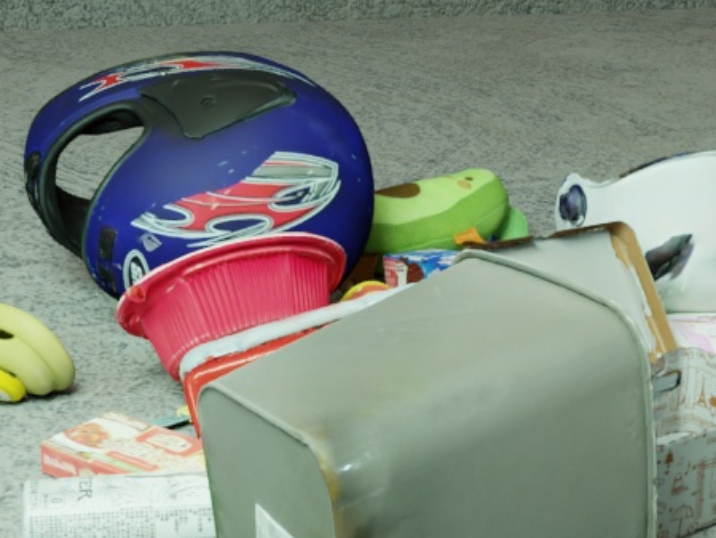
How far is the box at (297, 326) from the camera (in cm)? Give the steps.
Endpoints: (199, 431), (408, 285)
Physical size ≈ 19.7 cm
Size in pixels = √((408 - 199)² + (431 - 285)²) = 255 px
Focal length ≈ 1460 px
Distance from the camera = focal length × physical size / size in pixels = 1460 × 19.7 / 255 = 112.8 cm
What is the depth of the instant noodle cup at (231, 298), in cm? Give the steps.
Endpoints: (140, 337), (334, 241)
Physical size ≈ 17.4 cm
Size in pixels = √((334 - 140)² + (337 - 241)²) = 216 px
Distance from the camera = focal length × physical size / size in pixels = 1460 × 17.4 / 216 = 117.6 cm
